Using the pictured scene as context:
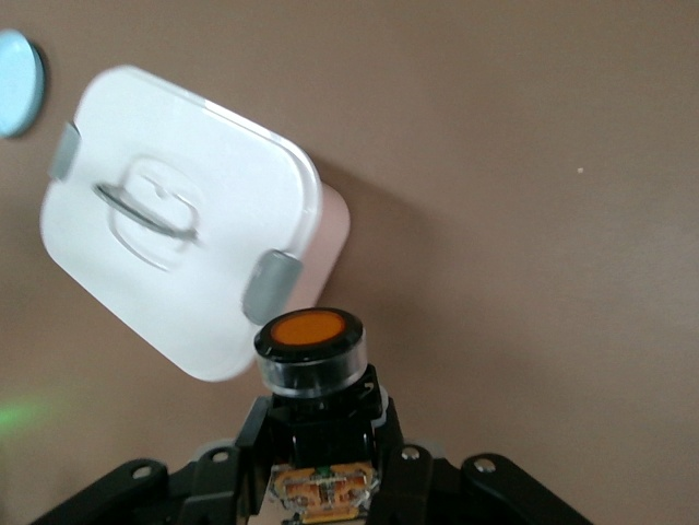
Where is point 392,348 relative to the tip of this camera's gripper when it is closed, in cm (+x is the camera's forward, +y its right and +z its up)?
(31.4, 5.7, -3.5)

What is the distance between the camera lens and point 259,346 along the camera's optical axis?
13.9cm

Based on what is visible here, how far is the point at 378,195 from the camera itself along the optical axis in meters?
0.490

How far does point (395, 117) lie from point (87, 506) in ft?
1.516

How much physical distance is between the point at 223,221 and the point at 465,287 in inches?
10.01

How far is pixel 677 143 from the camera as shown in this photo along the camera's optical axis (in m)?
0.379

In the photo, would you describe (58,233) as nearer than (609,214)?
No

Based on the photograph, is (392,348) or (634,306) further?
(392,348)

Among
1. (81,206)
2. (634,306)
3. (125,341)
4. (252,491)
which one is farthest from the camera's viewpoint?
(125,341)

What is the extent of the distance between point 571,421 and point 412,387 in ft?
0.522

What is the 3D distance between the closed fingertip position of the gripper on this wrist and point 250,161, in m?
0.271

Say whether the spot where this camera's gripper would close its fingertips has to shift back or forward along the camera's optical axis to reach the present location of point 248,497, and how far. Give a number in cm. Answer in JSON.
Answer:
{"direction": "back", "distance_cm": 4.3}

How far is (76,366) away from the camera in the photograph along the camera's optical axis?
68.7cm

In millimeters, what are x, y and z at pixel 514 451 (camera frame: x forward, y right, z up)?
(423, 164, -188)

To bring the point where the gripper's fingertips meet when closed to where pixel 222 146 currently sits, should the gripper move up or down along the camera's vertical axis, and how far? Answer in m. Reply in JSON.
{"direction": "up", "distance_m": 0.168}

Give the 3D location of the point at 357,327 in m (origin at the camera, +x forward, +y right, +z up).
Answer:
(0.140, 0.002, -0.021)

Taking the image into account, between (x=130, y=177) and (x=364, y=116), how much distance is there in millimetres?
267

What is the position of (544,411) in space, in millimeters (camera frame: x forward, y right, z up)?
(415, 190, -146)

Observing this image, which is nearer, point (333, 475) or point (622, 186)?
point (333, 475)

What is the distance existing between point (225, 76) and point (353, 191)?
262 mm

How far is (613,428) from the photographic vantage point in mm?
391

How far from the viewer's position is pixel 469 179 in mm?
450

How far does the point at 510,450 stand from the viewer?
425 mm

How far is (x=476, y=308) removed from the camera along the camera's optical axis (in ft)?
1.454

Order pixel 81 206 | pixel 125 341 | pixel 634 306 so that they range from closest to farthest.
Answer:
pixel 634 306
pixel 81 206
pixel 125 341

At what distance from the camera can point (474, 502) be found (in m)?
0.102

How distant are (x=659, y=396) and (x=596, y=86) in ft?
0.968
